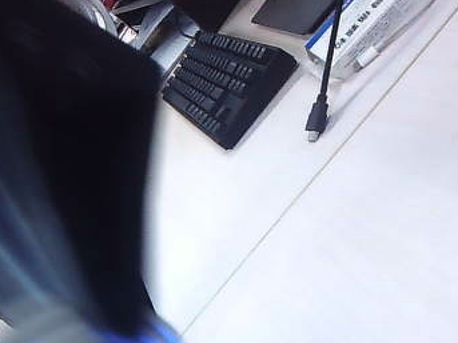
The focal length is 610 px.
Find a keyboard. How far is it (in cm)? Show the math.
Location: (229, 82)
Edge pixels: (190, 122), (252, 43)
Size in pixels = sqrt((252 - 190)**2 + (122 - 43)**2) = 100 px
Actual size ~ 13.8 cm
Depth = focal length * actual size / size in pixels = 610 * 13.8 / 100 = 84.2 cm
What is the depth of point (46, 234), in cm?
10.4
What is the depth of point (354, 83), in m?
0.62
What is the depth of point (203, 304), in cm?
62.5
